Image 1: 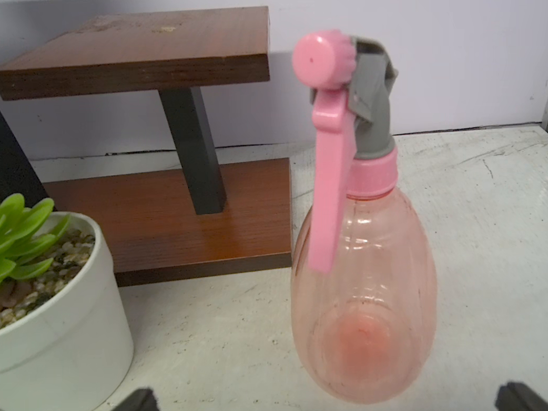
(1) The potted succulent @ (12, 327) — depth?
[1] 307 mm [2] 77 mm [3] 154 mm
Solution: [3]
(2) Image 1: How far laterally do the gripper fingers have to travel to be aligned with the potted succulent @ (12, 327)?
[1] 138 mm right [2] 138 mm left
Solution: [2]
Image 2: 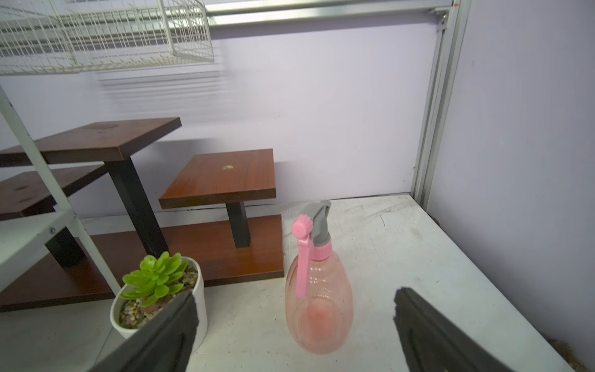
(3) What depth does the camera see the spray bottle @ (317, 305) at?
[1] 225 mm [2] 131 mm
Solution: [1]
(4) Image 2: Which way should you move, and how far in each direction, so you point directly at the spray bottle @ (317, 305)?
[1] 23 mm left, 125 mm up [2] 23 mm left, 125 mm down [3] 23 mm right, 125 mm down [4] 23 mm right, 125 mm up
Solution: [3]
